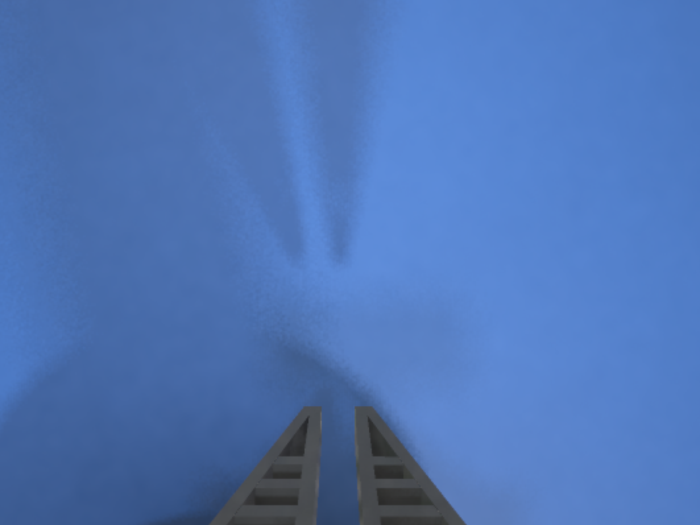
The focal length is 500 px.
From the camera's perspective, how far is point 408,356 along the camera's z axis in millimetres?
178

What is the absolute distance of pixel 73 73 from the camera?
0.17 m

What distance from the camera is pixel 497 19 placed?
0.16 m

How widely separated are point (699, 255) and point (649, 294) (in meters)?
0.02

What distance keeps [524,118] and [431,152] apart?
3.3 centimetres

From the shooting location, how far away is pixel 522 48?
163 mm

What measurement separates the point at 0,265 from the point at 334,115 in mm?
131

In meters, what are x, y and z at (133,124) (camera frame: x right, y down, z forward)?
(-0.075, -0.048, 0.168)

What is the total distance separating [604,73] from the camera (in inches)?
6.45

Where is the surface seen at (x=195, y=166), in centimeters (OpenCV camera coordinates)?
(-5.3, -3.3, 17.0)

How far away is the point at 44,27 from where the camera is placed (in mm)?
164

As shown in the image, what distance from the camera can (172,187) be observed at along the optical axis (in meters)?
0.17

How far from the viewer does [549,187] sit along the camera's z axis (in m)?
0.17

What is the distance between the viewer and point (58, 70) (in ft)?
0.55

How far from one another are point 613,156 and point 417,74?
2.82 inches

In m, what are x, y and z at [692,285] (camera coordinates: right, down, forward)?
(0.118, 0.008, 0.173)
